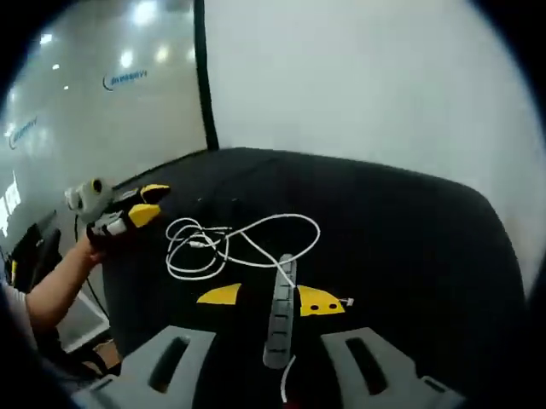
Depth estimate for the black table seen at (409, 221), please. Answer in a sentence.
I'd say 9.1 inches.
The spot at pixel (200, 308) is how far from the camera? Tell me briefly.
3.0 inches, roughly.
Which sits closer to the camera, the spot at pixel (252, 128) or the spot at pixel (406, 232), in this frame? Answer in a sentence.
The spot at pixel (406, 232) sits closer.
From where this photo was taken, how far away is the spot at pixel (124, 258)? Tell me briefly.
8.2 inches, roughly.
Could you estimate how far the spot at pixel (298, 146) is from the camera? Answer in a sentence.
Its depth is about 24.0 inches.
